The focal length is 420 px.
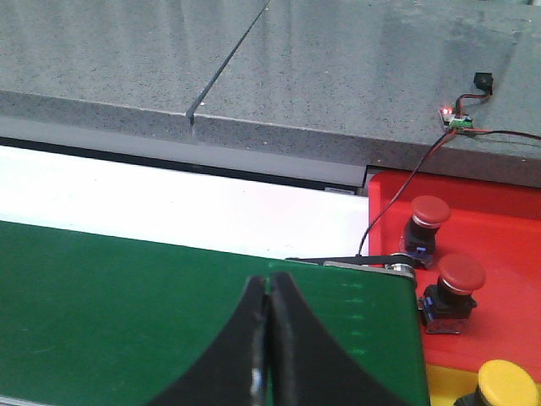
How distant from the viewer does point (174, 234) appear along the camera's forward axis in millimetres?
483

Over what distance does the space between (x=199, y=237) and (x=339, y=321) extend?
0.213 metres

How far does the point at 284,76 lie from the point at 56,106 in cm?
30.4

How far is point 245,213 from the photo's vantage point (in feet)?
1.680

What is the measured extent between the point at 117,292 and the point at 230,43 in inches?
18.88

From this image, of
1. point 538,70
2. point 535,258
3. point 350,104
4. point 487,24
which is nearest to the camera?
point 535,258

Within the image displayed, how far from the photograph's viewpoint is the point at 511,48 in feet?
2.331

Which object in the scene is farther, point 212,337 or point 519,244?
point 519,244

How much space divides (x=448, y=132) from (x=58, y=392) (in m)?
0.447

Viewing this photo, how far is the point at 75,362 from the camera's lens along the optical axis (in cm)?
29.1

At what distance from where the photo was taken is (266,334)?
8.5 cm

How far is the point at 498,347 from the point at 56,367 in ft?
1.207

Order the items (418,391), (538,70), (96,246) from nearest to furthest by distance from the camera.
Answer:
(418,391), (96,246), (538,70)

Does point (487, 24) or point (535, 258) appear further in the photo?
point (487, 24)

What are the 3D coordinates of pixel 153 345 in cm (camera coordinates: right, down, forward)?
(-8.3, 11.0, 30.3)

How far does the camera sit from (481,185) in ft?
1.631

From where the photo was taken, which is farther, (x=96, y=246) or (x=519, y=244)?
(x=519, y=244)

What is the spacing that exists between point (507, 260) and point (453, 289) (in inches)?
6.08

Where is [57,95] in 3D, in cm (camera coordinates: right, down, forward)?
(-26.4, -12.3, 52.8)

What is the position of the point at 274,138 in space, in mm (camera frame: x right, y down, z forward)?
(8, -66, 502)

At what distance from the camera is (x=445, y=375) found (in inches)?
13.31

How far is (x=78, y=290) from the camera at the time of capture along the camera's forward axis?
0.337 meters

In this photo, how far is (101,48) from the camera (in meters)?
0.646
